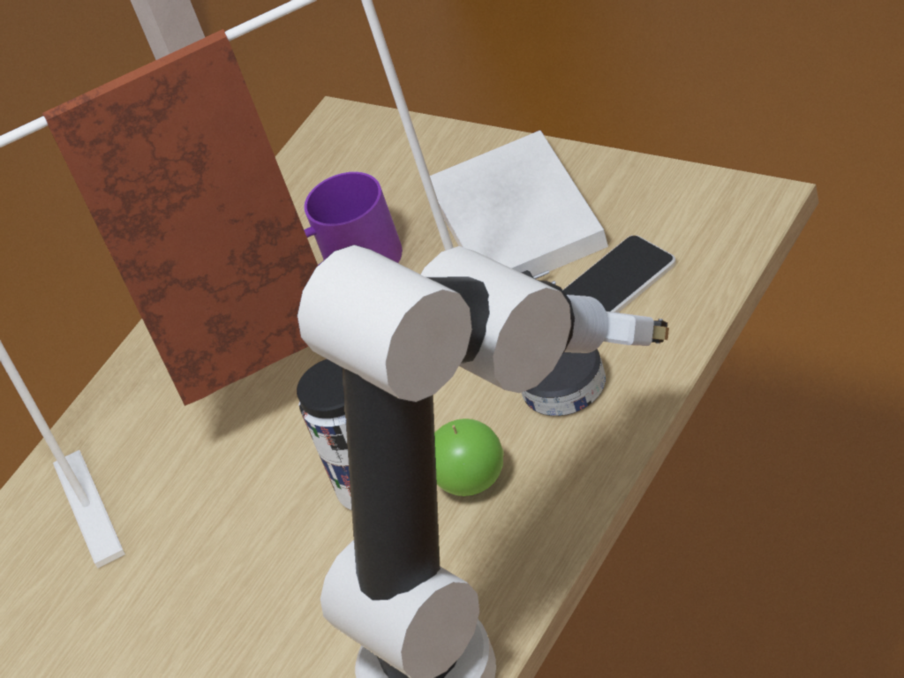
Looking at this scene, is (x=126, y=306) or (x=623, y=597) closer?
(x=623, y=597)

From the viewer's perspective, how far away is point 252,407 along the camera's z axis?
216.9cm

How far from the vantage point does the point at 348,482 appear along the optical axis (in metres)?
1.99

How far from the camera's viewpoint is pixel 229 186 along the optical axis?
1.94m

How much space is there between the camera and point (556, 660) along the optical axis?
286.9 centimetres

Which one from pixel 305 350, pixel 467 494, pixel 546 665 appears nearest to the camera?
pixel 467 494

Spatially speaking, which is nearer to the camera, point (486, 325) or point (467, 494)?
point (486, 325)

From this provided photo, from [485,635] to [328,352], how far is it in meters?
0.35

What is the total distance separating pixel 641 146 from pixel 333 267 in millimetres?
2015

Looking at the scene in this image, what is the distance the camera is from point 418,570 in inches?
68.44

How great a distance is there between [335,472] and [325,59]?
2.12 meters

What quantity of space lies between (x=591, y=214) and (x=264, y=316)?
0.39 m

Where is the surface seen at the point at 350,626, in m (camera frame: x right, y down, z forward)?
(-0.087, 0.244, 1.780)

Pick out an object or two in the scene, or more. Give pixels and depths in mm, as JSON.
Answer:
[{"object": "phone", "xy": [623, 274], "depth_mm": 2163}]

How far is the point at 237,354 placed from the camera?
2060 millimetres

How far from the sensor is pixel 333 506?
2.04 m

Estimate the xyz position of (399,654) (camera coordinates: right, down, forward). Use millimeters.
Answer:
(-44, 262, 1739)

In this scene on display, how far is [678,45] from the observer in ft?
12.34
